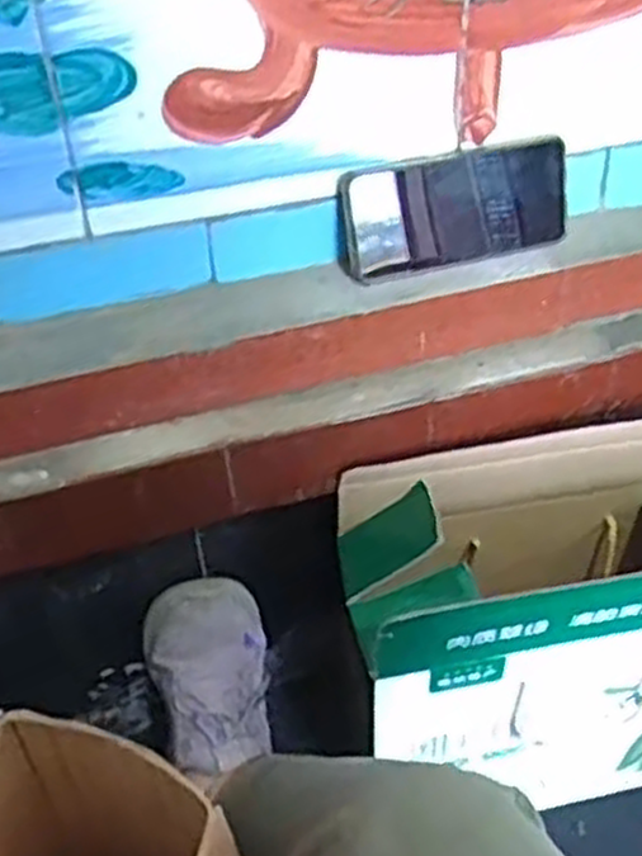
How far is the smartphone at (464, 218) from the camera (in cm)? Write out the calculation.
Edge pixels: (340, 231), (566, 186)
Physical span across the line of sight ≈ 16.0 cm
Span in the image = √((566 - 340)² + (231 - 186)²) = 230 px
Focal length ≈ 1010 px
Distance from the camera = focal length · physical span / span in the image = 1010 · 16.0 / 230 = 70.3 cm
